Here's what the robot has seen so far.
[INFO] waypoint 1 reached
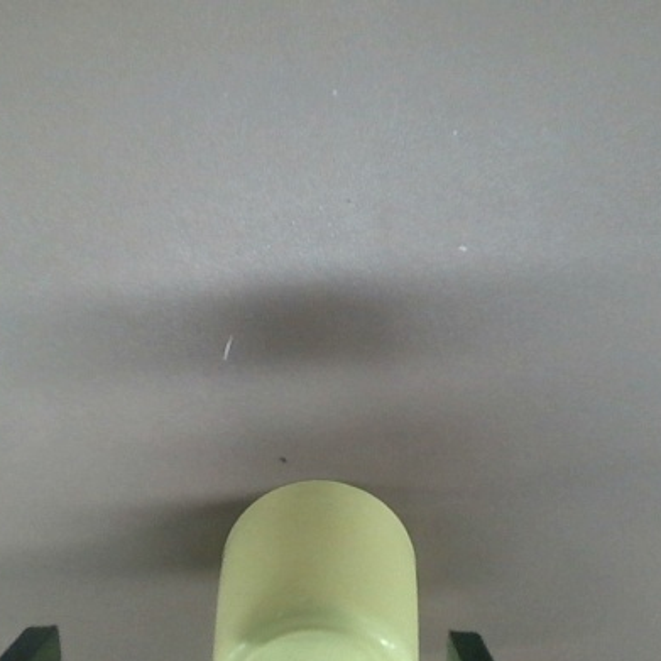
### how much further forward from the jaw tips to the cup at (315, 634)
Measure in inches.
Around 0.2 inches forward.

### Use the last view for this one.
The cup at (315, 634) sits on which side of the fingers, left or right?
Right, judging by the image.

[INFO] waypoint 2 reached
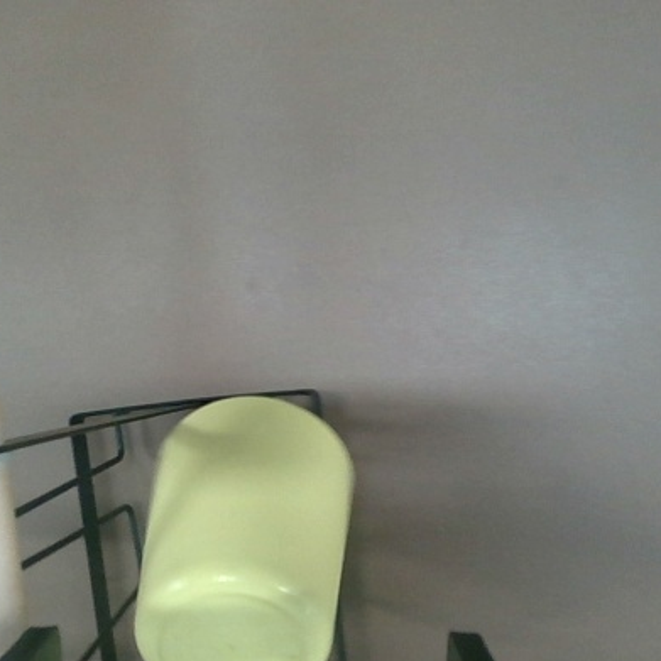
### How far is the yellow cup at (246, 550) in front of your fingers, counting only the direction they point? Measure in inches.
Still 0.9 inches.

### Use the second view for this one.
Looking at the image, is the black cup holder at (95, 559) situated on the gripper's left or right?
It's left for the black cup holder at (95, 559).

